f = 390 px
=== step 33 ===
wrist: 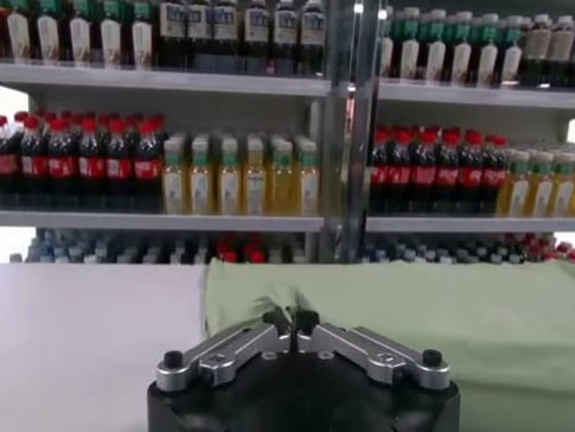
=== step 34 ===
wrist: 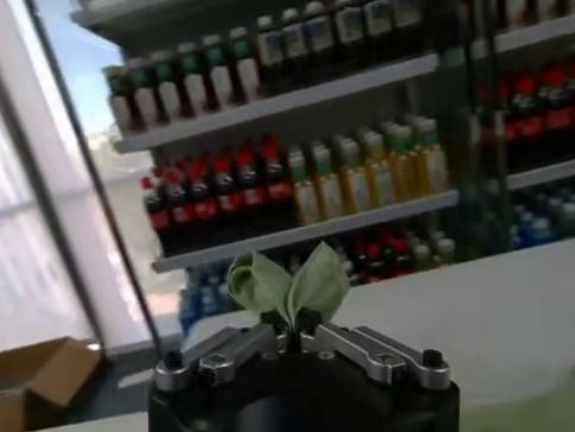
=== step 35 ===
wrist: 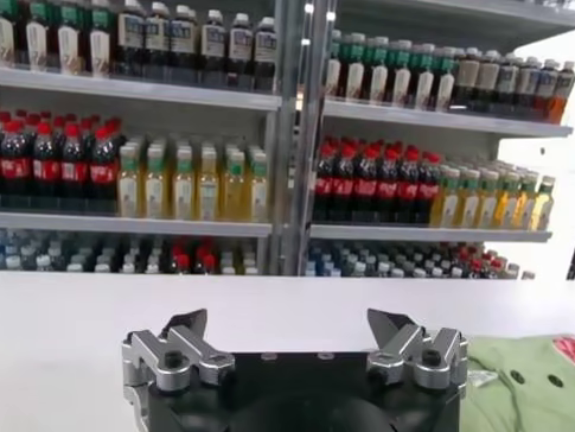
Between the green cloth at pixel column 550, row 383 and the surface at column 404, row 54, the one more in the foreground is the green cloth at pixel column 550, row 383.
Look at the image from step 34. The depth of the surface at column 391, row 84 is 135 cm.
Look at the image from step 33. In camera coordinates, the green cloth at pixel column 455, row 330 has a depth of 39 cm.
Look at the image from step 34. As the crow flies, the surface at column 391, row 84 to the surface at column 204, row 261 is 85 cm.
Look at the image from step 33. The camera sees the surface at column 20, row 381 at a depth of 28 cm.
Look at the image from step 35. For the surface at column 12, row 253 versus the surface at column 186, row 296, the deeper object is the surface at column 12, row 253.
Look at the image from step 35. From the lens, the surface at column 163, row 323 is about 45 cm away.
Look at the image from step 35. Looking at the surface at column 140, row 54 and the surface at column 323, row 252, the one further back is the surface at column 323, row 252.
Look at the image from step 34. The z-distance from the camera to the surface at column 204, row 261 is 113 cm.
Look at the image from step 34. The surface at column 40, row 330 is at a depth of 193 cm.
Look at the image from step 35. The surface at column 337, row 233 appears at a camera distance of 119 cm.
